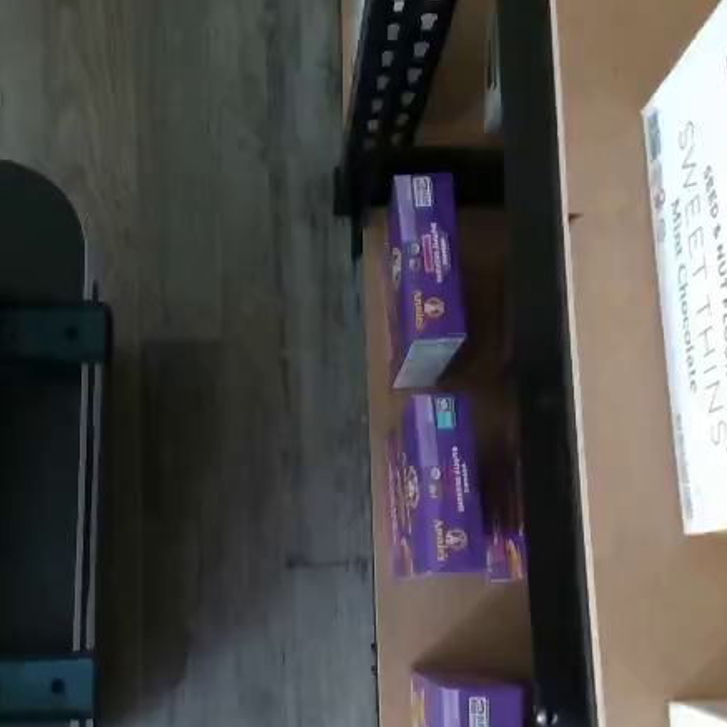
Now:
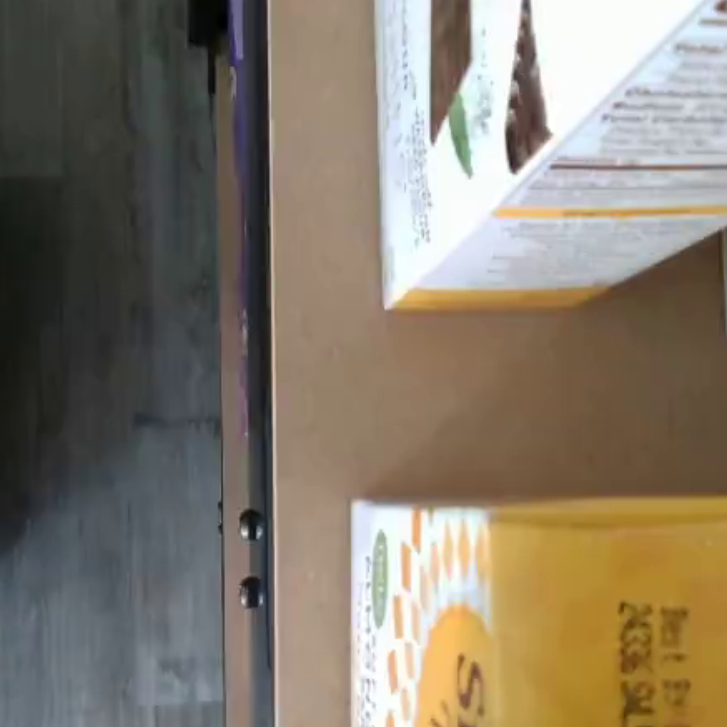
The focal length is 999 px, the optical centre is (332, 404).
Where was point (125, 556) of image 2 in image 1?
[280, 696]
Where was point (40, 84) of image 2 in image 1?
[201, 255]
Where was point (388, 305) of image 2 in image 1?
[690, 532]
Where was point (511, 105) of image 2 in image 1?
out of view
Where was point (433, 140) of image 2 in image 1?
out of view
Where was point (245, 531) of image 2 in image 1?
[544, 718]
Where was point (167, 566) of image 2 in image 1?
[319, 706]
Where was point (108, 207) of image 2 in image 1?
[262, 363]
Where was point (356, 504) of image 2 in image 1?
[677, 708]
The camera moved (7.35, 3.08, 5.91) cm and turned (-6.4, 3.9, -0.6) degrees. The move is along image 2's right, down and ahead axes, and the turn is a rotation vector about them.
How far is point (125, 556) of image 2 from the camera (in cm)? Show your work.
In image 1: (280, 696)
Lens distortion: small
Without the rotation = (280, 696) rotated by (6.4, -3.9, 0.6) degrees = (211, 579)
Disparity in x = 211 - 125 = 86 px
Pixels from centre = 211 - 332 = -121 px
Depth = (focal length * move right - pixels from centre * move ahead) / disparity = (999 * 7.35 - (-121) * 5.91) / 86 = (7342.65 - (-715.11)) / 86 = 8057.76 / 86 = 93.7 cm
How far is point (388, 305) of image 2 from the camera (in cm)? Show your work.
In image 1: (690, 532)
Lens distortion: small
Without the rotation = (690, 532) rotated by (6.4, -3.9, 0.6) degrees = (612, 421)
Disparity in x = 612 - 388 = 224 px
Pixels from centre = 612 - 332 = 280 px
Depth = (focal length * move right - pixels from centre * move ahead) / disparity = (999 * 7.35 - 280 * 5.91) / 224 = (7342.65 - 1654.8) / 224 = 5687.85 / 224 = 25.4 cm
